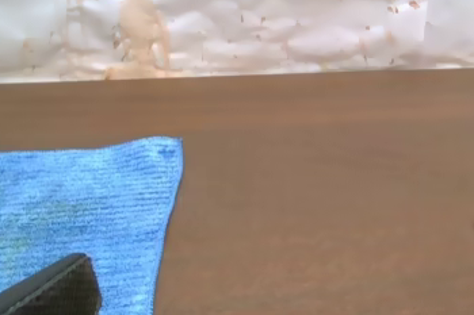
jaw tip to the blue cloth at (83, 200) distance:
13.4 inches
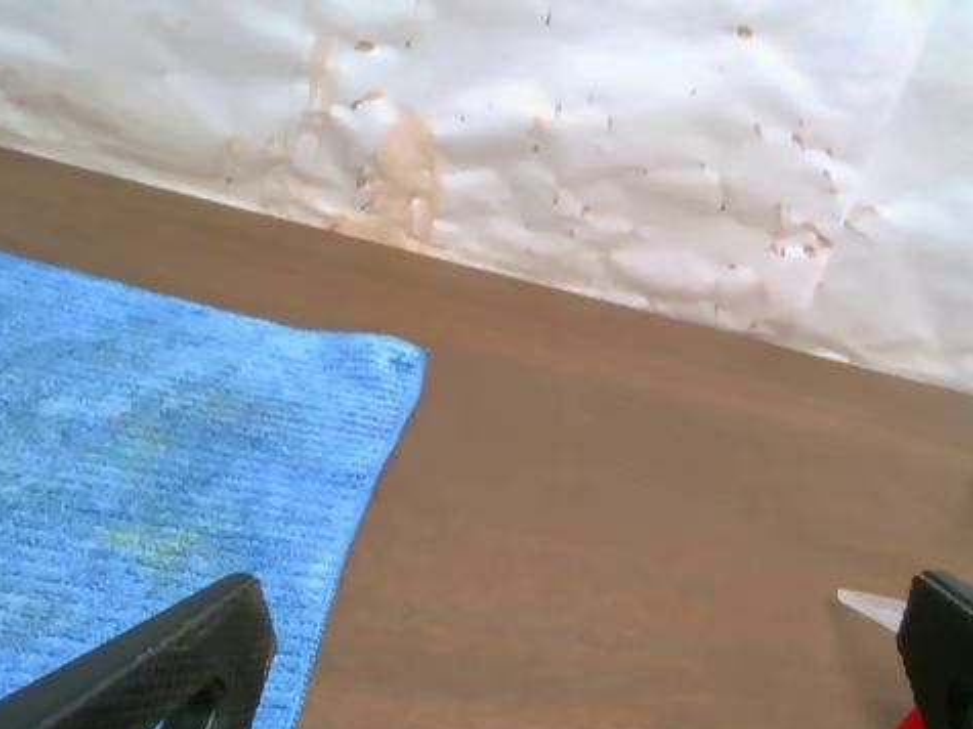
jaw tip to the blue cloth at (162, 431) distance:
12.5 inches
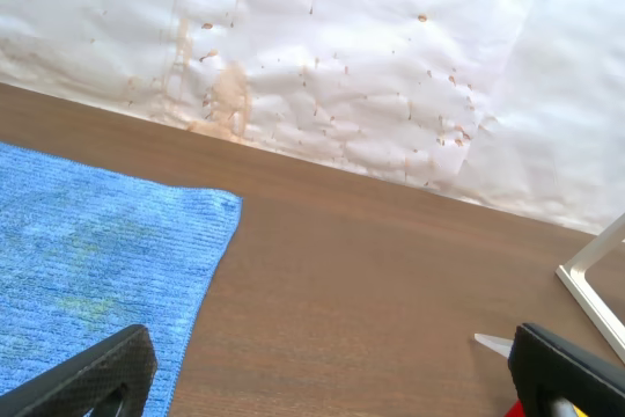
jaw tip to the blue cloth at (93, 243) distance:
12.5 inches
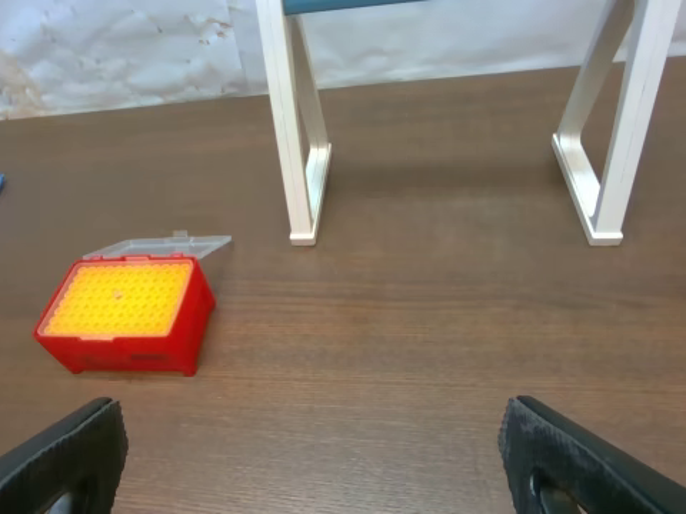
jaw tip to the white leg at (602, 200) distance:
16.2 inches
